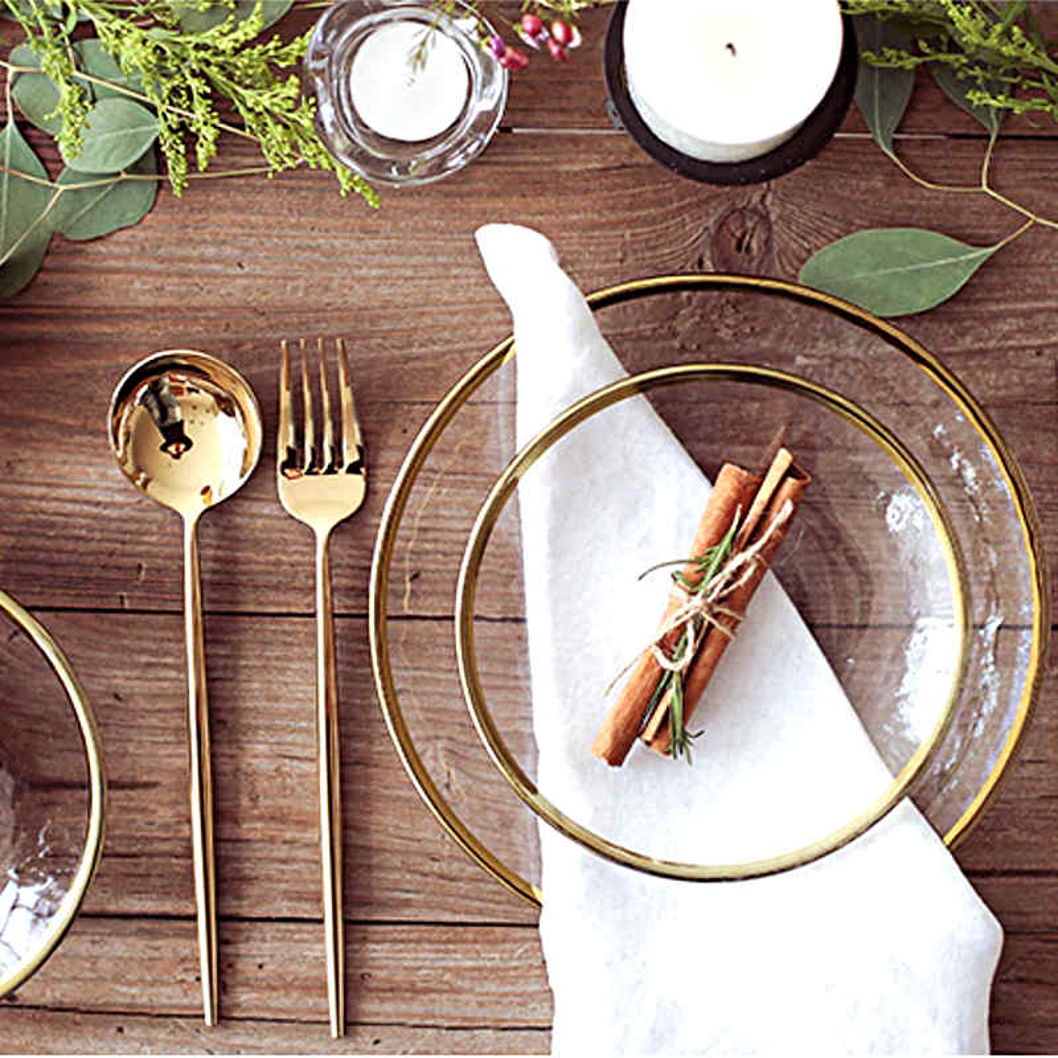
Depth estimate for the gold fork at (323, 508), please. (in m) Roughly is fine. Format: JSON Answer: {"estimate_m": 0.61}
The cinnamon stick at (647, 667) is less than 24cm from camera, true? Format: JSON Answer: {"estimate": false}
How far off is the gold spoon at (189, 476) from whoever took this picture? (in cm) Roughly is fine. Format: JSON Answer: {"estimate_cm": 61}
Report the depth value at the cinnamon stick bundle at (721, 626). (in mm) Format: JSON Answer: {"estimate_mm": 578}
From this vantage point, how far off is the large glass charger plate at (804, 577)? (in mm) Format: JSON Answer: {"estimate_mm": 597}
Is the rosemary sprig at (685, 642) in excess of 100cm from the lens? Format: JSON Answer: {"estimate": false}
